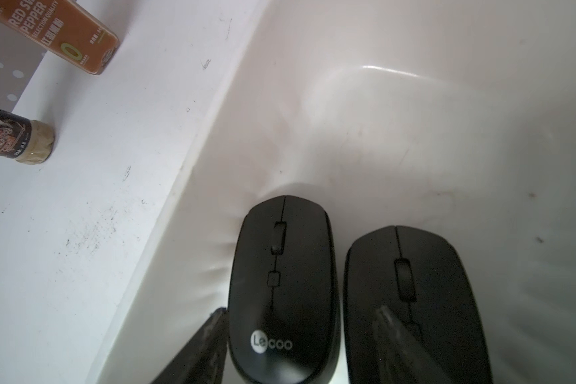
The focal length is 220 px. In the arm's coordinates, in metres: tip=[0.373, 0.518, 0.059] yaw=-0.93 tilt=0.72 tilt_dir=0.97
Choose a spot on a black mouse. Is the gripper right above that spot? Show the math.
Black mouse: pixel (283, 271)
Where the gripper would land: (309, 311)
Error right in the picture ≈ -0.014 m
Error up in the picture ≈ 0.017 m
Picture right, in the arm's axes = (cos(yaw), sin(yaw)) = (cos(-0.93), sin(-0.93)) = (0.598, -0.802)
Picture up, in the arm's axes = (-sin(yaw), cos(yaw)) = (0.802, 0.598)
Move = error right × picture right + error up × picture up = -0.014 × (0.598, -0.802) + 0.017 × (0.802, 0.598) = (0.005, 0.021) m
New position = tip + move = (0.373, 0.518) + (0.005, 0.021) = (0.378, 0.539) m
Length of the move = √(0.005² + 0.021²) = 0.022 m
Lined up (within 0.02 m)? 0.022 ≥ 0.02, so no
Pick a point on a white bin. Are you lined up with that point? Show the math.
White bin: pixel (399, 114)
Where the gripper would land: (309, 311)
Error right in the picture ≈ 0.050 m
Error up in the picture ≈ 0.100 m
Picture right, in the arm's axes = (cos(yaw), sin(yaw)) = (cos(-0.93), sin(-0.93)) = (0.598, -0.802)
Picture up, in the arm's axes = (-sin(yaw), cos(yaw)) = (0.802, 0.598)
Move = error right × picture right + error up × picture up = 0.050 × (0.598, -0.802) + 0.100 × (0.802, 0.598) = (0.110, 0.020) m
New position = tip + move = (0.373, 0.518) + (0.110, 0.020) = (0.483, 0.538) m
Length of the move = √(0.110² + 0.020²) = 0.112 m
Lined up (within 0.02 m)? 0.112 ≥ 0.02, so no
